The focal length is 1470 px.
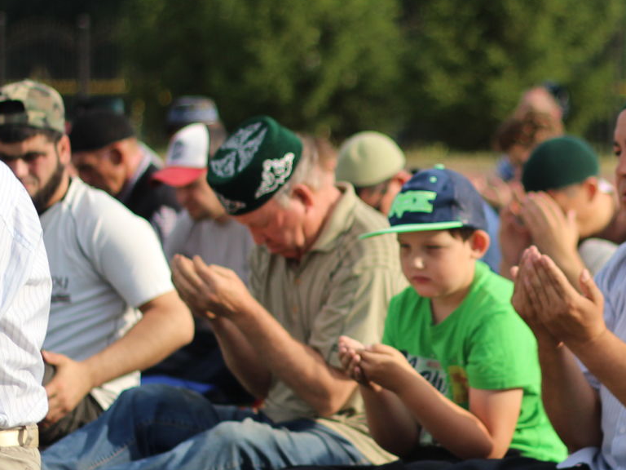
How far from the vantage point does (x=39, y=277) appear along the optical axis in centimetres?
440

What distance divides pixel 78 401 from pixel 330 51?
22207 millimetres

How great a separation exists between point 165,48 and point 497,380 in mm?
25823

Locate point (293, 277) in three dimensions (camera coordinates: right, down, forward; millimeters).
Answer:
(-75, 171, 5928)

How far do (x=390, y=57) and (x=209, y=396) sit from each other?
21.7 metres

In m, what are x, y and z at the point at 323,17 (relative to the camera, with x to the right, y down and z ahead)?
(0.20, -4.07, 27.66)

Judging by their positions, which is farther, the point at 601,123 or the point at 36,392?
the point at 601,123

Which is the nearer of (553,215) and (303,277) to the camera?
(553,215)

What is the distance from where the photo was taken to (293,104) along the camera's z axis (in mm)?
28021

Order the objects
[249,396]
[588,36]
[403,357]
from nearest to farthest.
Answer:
[403,357] < [249,396] < [588,36]

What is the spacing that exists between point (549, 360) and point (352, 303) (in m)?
1.41

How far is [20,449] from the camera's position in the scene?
4409 mm

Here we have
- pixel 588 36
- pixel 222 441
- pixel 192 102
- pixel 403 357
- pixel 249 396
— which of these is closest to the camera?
pixel 403 357

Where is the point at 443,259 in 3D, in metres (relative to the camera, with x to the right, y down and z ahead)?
(0.45, 0.08, 5.00)

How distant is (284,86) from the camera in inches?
1086

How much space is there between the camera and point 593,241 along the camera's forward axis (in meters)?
7.69

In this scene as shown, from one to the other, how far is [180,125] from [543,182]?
754cm

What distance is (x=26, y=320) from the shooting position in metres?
4.36

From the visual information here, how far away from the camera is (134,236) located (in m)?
6.22

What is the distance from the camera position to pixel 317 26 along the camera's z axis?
2769cm

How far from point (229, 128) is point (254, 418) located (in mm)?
22400

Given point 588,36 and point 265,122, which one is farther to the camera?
point 588,36

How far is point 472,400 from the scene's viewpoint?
493cm
